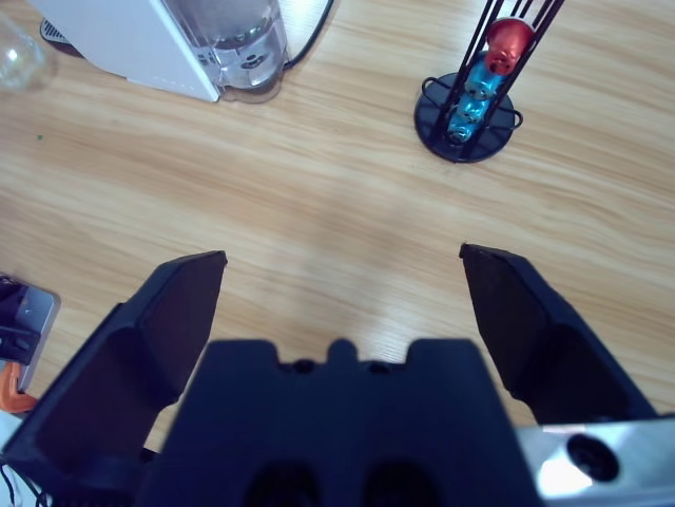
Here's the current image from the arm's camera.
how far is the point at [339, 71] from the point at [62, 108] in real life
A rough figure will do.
Approximately 35cm.
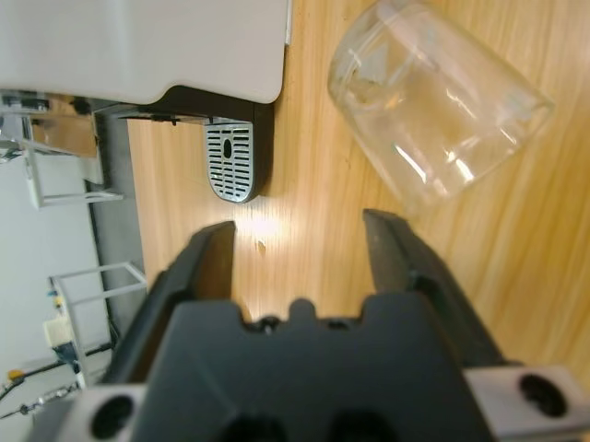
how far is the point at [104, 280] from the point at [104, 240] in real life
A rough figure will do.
Approximately 54cm.
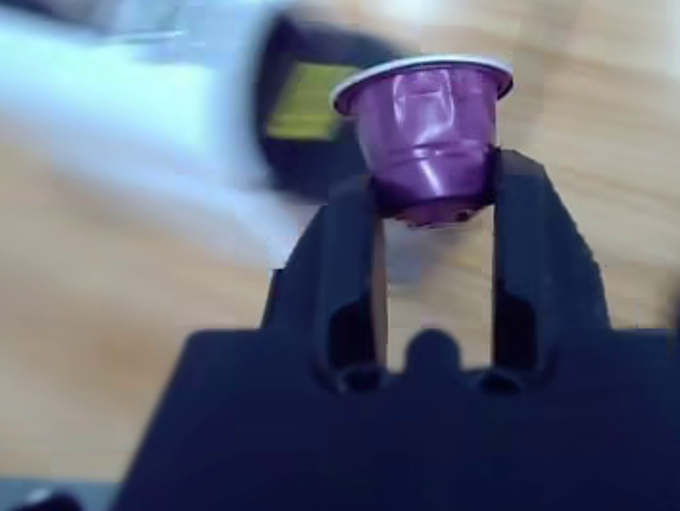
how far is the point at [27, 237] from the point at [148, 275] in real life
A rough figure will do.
Approximately 11cm.
